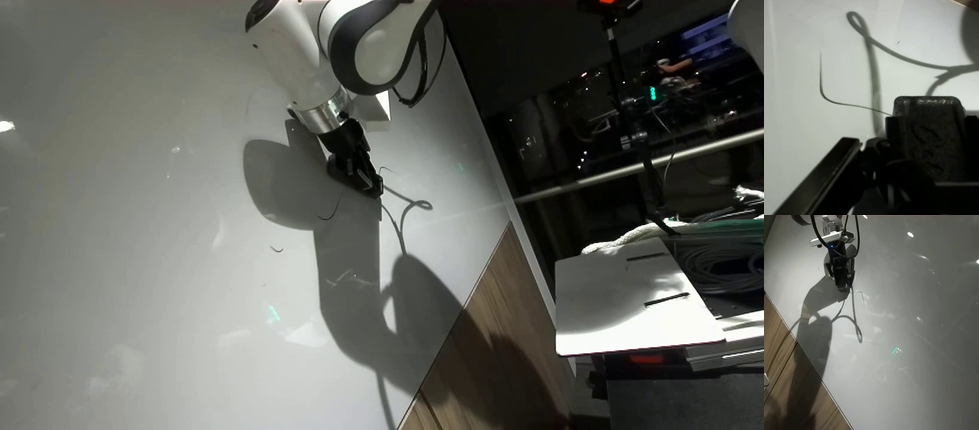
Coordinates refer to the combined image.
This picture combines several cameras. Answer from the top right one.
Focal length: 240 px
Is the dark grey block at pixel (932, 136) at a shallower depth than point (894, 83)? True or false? True.
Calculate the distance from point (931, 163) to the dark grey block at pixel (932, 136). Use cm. About 1.9 cm apart.
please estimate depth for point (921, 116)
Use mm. Around 157 mm.
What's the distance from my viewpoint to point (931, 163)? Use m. It's roughly 0.136 m from the lens.
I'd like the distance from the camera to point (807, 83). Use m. Depth: 0.240 m.
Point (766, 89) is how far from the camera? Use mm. I'd say 227 mm.
